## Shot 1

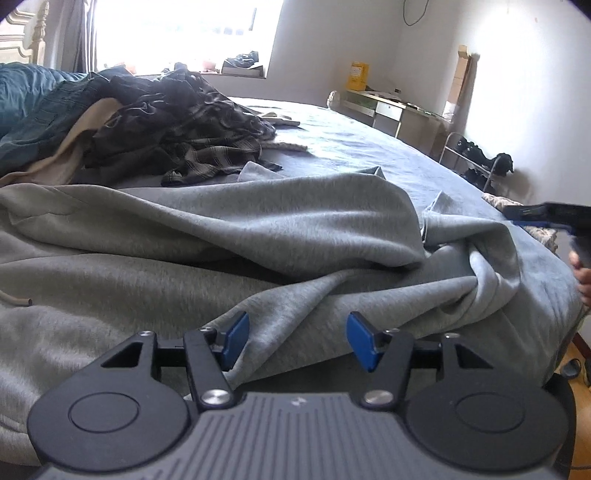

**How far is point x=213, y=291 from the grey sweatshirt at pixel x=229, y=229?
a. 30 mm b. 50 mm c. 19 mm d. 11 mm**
b

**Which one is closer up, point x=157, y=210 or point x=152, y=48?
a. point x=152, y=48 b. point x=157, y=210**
b

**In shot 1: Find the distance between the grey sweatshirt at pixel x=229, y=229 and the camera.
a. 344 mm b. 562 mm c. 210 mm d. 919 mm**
c

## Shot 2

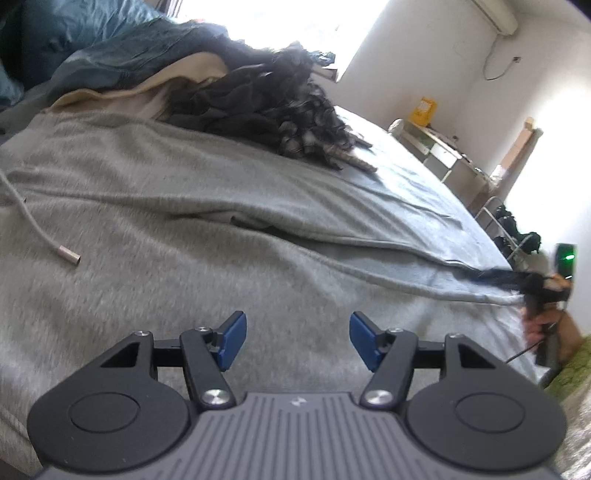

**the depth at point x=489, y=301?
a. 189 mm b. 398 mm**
b

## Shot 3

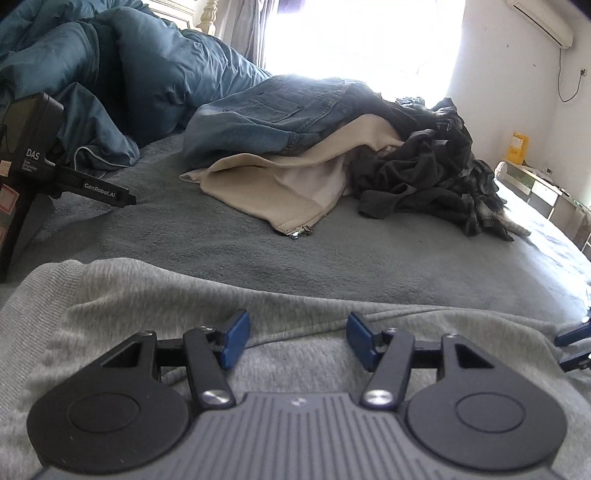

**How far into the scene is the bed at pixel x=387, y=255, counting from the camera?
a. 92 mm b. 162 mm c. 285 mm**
c

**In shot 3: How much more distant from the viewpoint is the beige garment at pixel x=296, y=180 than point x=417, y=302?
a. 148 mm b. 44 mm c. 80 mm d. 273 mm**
a

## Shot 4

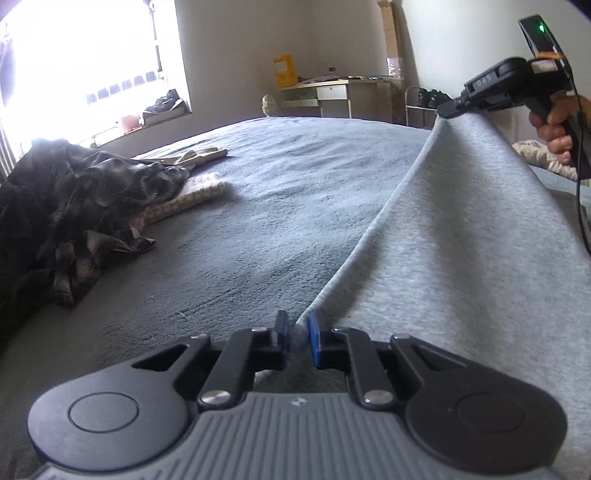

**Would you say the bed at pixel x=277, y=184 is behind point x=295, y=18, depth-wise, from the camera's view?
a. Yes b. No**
b

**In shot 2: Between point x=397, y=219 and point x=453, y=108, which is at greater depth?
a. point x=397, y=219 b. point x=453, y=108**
b

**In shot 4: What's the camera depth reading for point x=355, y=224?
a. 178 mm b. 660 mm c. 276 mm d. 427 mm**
c

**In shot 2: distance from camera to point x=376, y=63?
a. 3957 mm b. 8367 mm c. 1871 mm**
c

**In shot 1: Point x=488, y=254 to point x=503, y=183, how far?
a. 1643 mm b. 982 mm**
a

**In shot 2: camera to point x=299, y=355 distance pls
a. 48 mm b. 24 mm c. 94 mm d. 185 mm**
d

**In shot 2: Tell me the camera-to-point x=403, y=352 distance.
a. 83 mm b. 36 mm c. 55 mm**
a

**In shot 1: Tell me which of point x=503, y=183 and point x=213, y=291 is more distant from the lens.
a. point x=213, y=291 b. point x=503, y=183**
b

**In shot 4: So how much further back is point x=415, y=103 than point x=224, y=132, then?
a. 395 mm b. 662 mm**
a

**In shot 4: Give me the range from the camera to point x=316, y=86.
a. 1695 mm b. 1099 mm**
a

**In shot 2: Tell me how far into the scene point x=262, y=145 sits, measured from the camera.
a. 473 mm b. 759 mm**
a

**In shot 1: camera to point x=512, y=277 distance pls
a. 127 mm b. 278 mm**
b

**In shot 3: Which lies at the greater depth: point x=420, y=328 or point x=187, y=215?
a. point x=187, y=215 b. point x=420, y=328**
a

